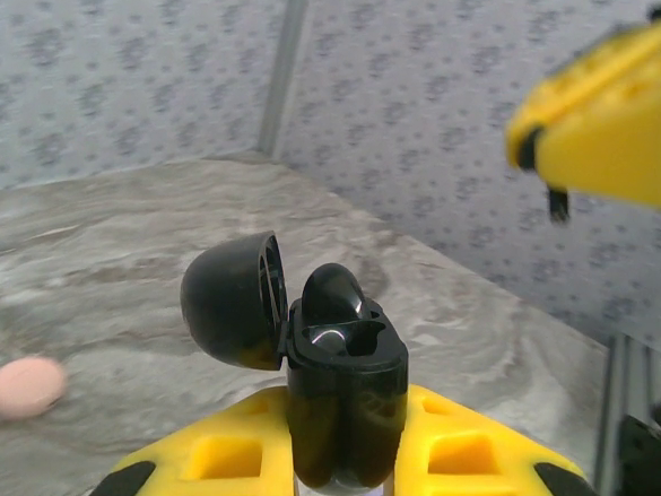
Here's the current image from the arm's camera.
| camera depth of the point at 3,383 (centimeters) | 31.2 |
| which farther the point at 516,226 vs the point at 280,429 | point at 516,226 |
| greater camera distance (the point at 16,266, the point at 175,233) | point at 175,233 |
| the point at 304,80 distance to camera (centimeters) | 88.6 |
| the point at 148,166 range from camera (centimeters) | 73.9 |
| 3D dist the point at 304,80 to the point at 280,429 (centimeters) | 89.2 |
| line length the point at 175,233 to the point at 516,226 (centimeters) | 53.6 |
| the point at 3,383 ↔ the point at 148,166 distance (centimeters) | 49.2 |
